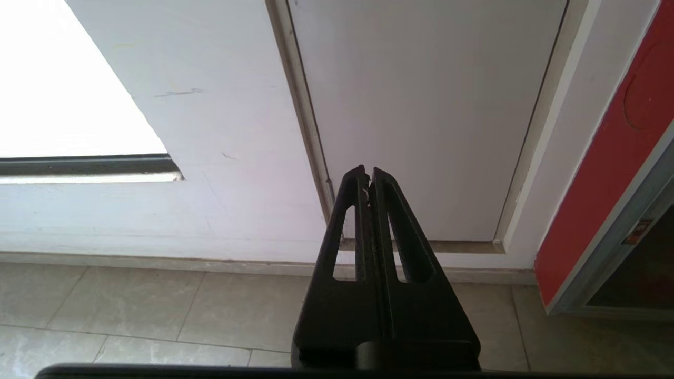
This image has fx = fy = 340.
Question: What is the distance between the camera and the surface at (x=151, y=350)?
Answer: roughly 48.8 in

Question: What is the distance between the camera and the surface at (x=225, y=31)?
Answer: roughly 27.3 in

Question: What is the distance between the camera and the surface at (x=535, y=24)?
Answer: roughly 25.2 in

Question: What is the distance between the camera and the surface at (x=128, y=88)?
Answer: roughly 32.3 in

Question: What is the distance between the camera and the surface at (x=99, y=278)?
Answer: roughly 58.6 in

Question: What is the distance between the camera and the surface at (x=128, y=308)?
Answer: roughly 53.9 in

